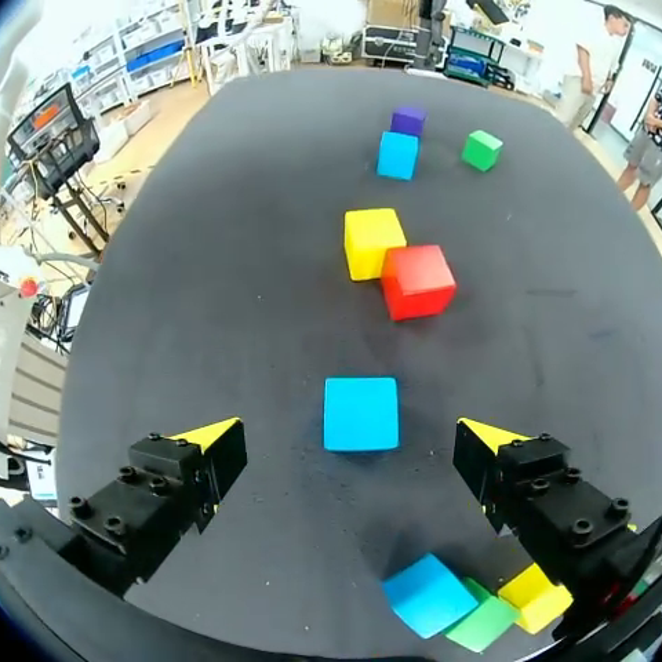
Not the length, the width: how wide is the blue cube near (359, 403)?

0.029 m

